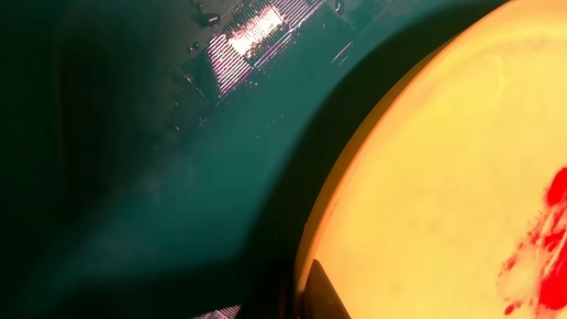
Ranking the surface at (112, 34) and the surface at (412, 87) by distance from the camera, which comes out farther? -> The surface at (412, 87).
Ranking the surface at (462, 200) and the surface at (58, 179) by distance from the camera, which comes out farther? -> The surface at (462, 200).
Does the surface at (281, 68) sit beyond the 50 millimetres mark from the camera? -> Yes.
